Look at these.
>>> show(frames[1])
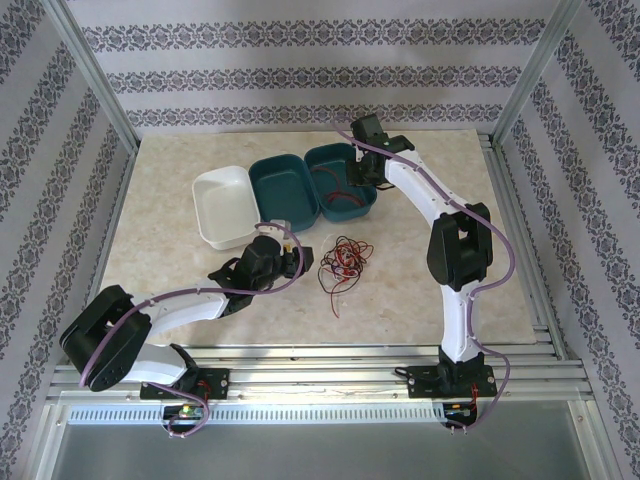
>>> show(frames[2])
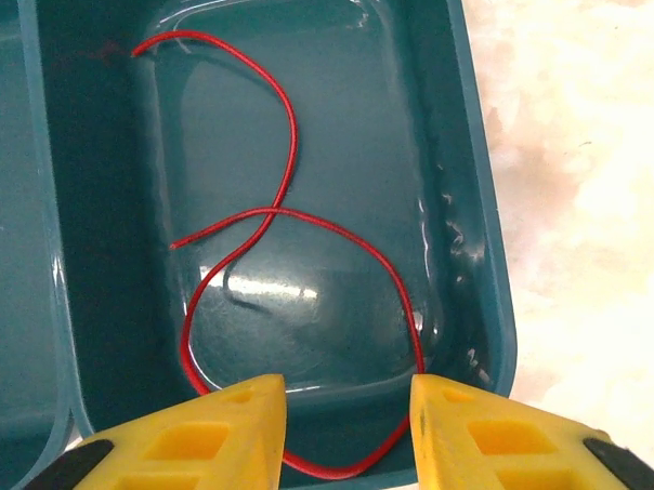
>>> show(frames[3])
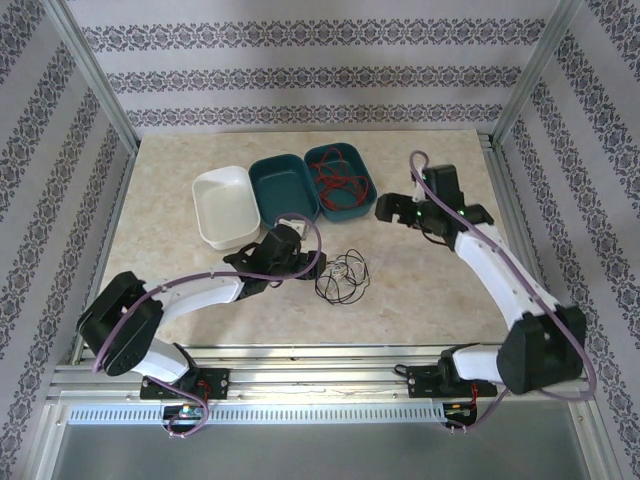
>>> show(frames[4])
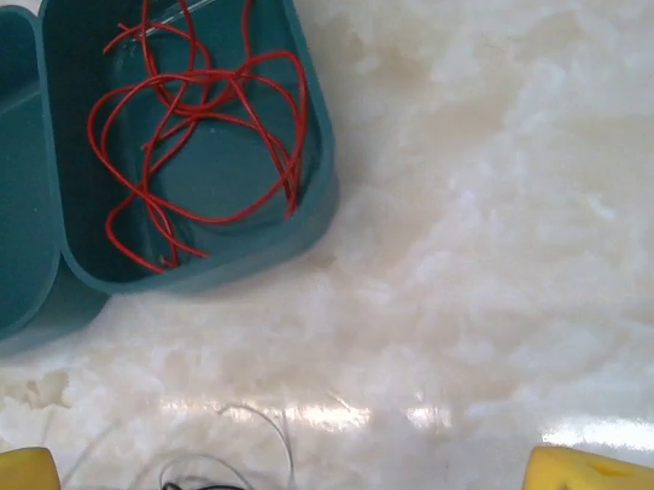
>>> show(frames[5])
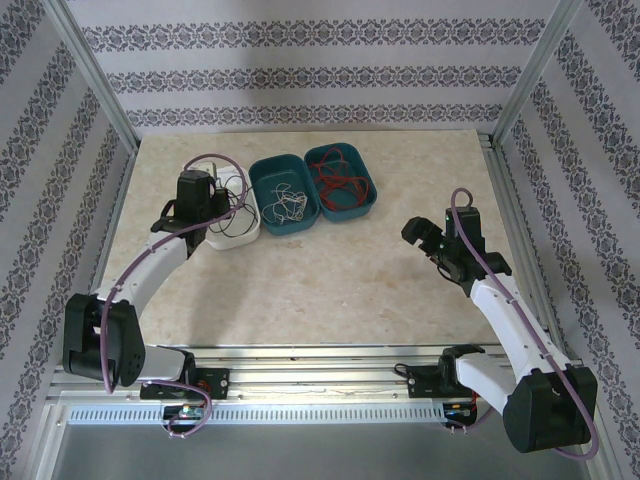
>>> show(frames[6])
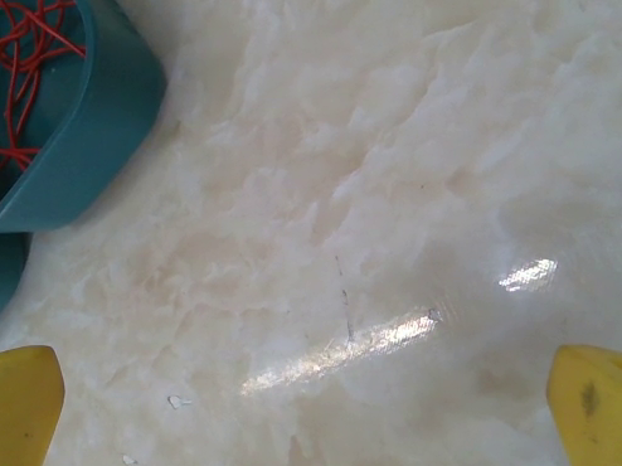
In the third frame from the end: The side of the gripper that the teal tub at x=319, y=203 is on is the right.
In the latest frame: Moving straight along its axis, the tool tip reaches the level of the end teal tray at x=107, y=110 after 178mm.
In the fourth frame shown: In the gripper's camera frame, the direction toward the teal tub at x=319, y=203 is up.
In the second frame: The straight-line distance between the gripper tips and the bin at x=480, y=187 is 92mm.
